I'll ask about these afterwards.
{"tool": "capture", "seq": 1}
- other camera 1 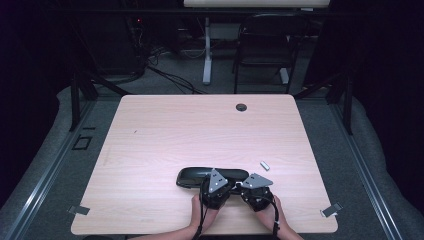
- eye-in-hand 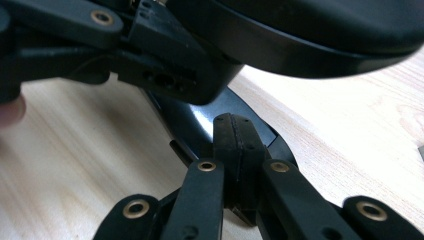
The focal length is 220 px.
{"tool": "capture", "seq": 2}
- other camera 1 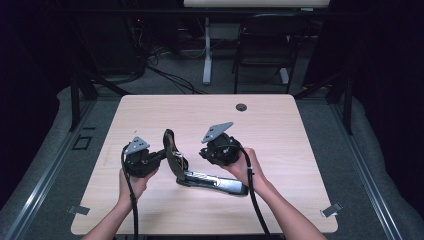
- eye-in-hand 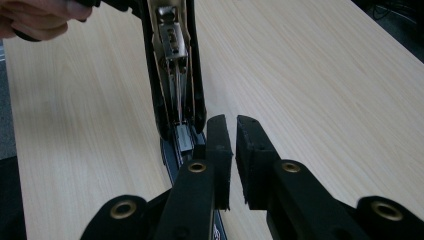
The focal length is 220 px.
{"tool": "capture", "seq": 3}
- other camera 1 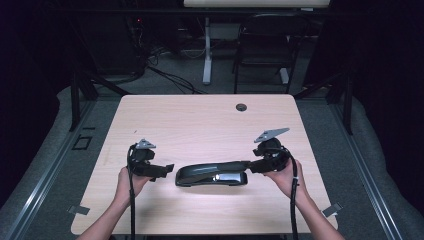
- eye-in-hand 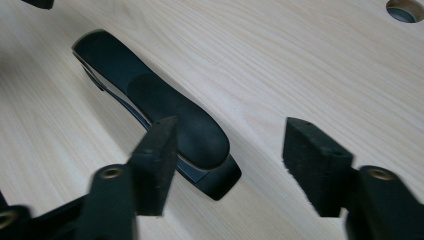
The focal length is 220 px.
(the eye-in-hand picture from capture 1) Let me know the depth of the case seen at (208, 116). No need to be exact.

~12cm

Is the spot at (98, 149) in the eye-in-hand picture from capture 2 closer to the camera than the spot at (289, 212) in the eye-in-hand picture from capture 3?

no

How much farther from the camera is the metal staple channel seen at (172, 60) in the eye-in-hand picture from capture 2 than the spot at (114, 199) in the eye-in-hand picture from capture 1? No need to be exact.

6cm

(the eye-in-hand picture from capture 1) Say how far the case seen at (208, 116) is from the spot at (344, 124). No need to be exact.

~10cm

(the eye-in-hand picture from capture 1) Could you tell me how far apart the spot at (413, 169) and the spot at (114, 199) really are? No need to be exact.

~18cm

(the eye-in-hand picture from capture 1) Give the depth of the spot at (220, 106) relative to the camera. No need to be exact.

~13cm

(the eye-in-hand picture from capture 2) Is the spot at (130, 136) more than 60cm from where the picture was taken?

no

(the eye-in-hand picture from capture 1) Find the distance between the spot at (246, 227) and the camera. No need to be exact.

~11cm

